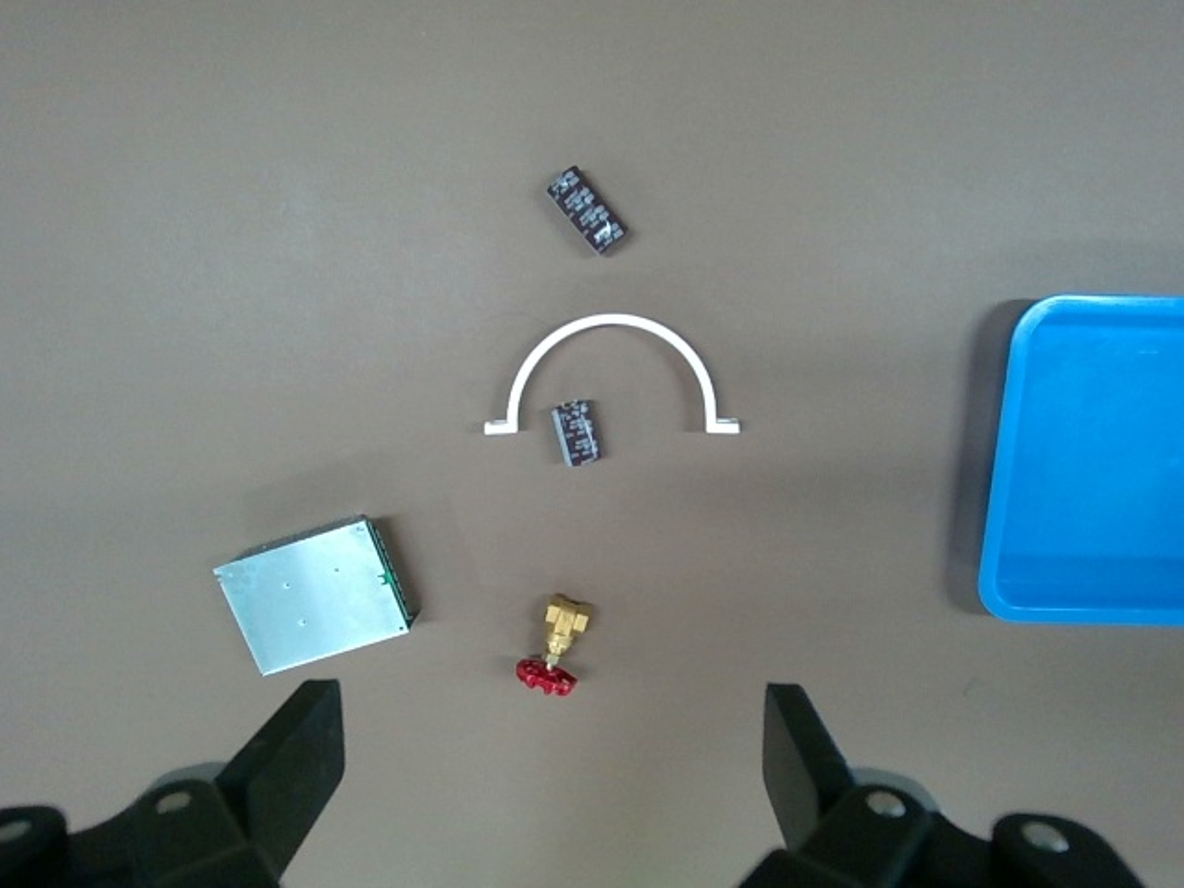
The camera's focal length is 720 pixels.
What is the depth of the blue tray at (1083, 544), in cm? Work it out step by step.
Physical size ~ 26.3 cm
Edges: (1081, 296), (1081, 622)
Size in pixels = 622 - 296 = 326 px
Depth = focal length * physical size / size in pixels = 720 * 26.3 / 326 = 58.1 cm
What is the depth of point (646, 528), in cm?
59.7
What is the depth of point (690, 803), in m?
0.647
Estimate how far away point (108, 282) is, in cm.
55.4
